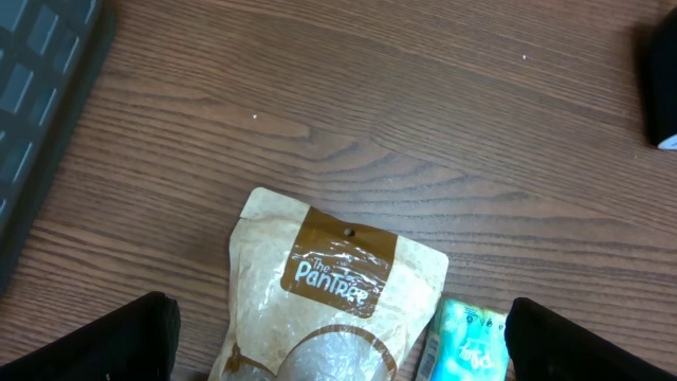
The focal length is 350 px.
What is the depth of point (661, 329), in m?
0.275
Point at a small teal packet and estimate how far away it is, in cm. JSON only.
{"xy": [467, 356], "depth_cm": 22.9}
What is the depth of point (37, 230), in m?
0.240
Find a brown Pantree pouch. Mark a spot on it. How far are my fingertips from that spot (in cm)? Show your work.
Where the fingertips would meet: pixel (336, 312), depth ≈ 9.5 cm
Brown Pantree pouch: pixel (336, 284), depth ≈ 22.9 cm
Ahead = object depth − fingertip depth = 22.9 − 9.5 = 13.4 cm
Right of the fingertips ≈ -0.1 cm
Down from the fingertips ≈ 2.8 cm
Distance = √(ahead² + right² + down²) = √(13.4² + (-0.1)² + 2.8²) = 13.7 cm
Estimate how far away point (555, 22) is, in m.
0.312
